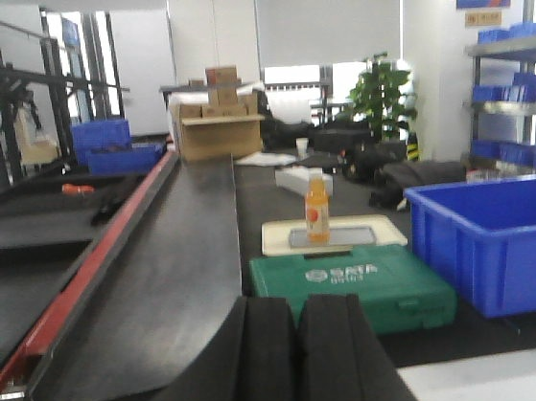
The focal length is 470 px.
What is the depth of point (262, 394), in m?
0.09
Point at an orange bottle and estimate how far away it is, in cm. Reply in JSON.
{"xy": [316, 198], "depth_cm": 123.7}
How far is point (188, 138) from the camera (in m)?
2.60
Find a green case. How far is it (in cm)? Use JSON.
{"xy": [404, 296], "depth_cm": 80.5}
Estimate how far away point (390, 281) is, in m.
0.85
